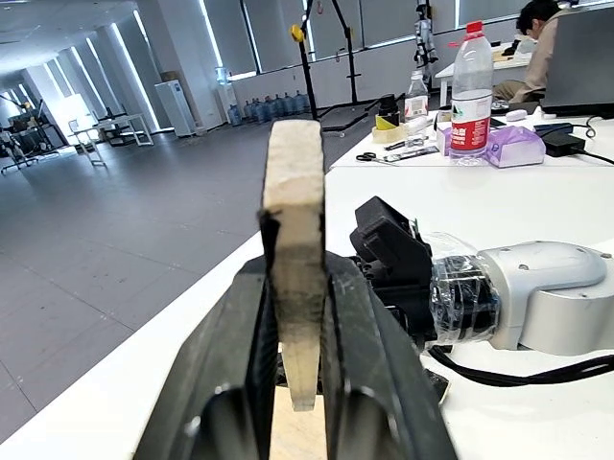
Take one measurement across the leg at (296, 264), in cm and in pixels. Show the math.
Real span ≈ 1.2 cm
Endpoints: (271, 265), (324, 264)
Span in the image = √((324 − 271)² + (265 − 264)²) = 53 px
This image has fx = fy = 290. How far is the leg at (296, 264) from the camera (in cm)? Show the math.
Depth = focal length × real span / span in the image = 290 × 1.2 / 53 = 6.6 cm
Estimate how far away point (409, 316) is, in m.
0.206
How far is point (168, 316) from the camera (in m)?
0.501
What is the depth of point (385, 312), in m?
0.067
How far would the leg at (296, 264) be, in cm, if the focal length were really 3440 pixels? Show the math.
Depth = focal length × real span / span in the image = 3440 × 1.2 / 53 = 77.9 cm
